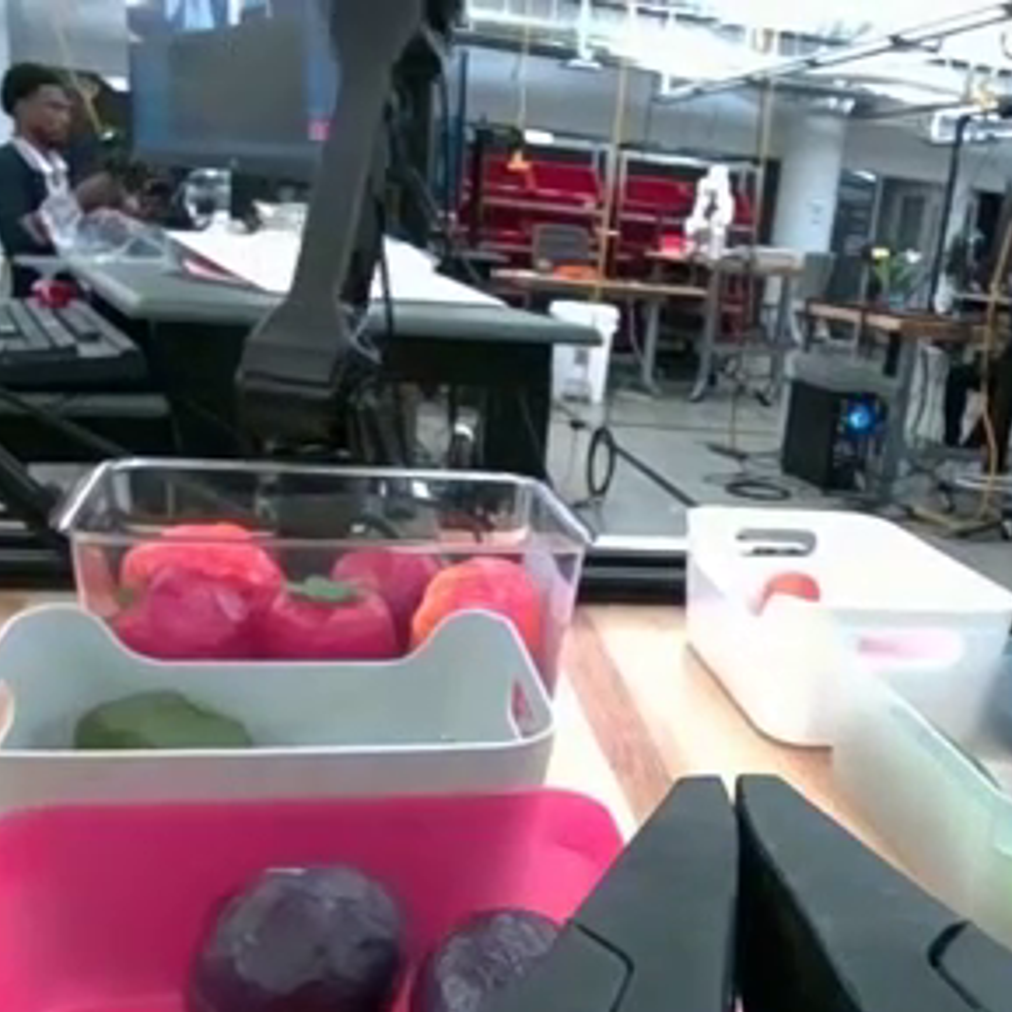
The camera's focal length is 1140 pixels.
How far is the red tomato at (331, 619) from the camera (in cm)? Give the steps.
Actual size ≈ 6.0 cm
Opposite edges: (264, 619), (390, 619)
Size in pixels = 390 − 264 = 126 px
Distance from the camera = focal length × actual size / size in pixels = 1140 × 6.0 / 126 = 54.3 cm
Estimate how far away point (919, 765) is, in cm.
46.6
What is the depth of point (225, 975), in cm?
29.3
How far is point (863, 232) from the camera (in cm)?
472.7
